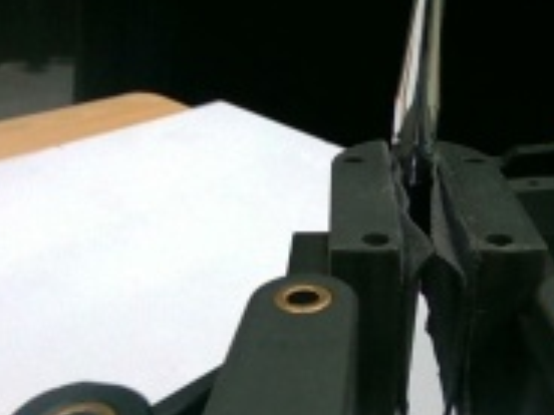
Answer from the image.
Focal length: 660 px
sensor-to-spot at (67, 103) distance:
2.4 metres
the spot at (67, 103) to the spot at (456, 320) dist:
2.4 metres
the spot at (49, 67) depth:
2.6 metres
depth to the spot at (200, 88):
1.4 metres
depth of the spot at (170, 70):
1.4 metres
measured distance the spot at (49, 67) to the spot at (200, 88):
1.4 metres
the spot at (275, 175) camera depth:
0.5 metres
